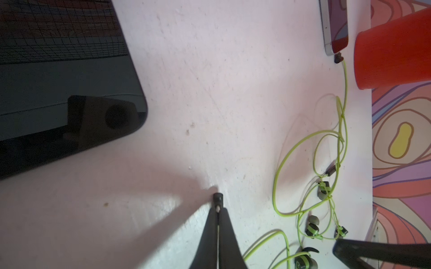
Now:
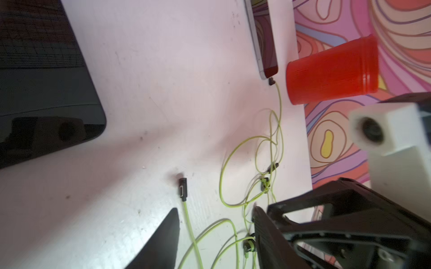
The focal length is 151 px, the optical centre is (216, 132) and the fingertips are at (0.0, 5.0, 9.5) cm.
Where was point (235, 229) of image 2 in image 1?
[287, 241]
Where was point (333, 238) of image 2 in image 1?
out of view
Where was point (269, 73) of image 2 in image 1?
[338, 47]
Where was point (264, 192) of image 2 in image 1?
[324, 200]
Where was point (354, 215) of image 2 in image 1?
out of view
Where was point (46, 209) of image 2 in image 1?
[82, 219]
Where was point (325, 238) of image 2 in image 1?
out of view
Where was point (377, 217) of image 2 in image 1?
out of view
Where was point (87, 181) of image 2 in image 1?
[127, 185]
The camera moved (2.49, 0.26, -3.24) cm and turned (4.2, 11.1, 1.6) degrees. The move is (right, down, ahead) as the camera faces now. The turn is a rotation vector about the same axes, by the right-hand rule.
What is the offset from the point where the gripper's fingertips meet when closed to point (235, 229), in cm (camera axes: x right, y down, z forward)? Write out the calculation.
Same point in image 1: (287, 241)
Lens distortion: small
With the camera's turn undone = (287, 241) rotated by (-4.2, -11.1, -1.6) degrees = (260, 248)
Shift in x = 260 - 235 = 25 px
Pixels from centre = 260 - 216 = 44 px
Depth = (focal length · move right - pixels from centre · move ahead) / shift = (151 · 2.49 - 44 · (-3.24)) / 25 = (375.99 - (-142.56)) / 25 = 518.55 / 25 = 20.7 cm
Right of the camera ≈ 2.7 cm
Down from the camera ≈ 12.5 cm
Offset = (right, down, depth) - fingertips = (2.7, 12.5, 20.7) - (0.0, 5.0, 9.5) = (2.7, 7.5, 11.2) cm
Would closing now pinch that exact spot? no
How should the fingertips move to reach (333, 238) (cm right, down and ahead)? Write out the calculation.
Same point in image 1: out of view, so can't triangulate
Depth ≈ 11.1 cm
Right of the camera ≈ 8.6 cm
Down from the camera ≈ 7.4 cm
Offset = (right, down, depth) - fingertips = (8.6, 7.4, 11.1) - (0.0, 5.0, 9.5) = (8.6, 2.4, 1.6) cm
Would closing now pinch that exact spot? no
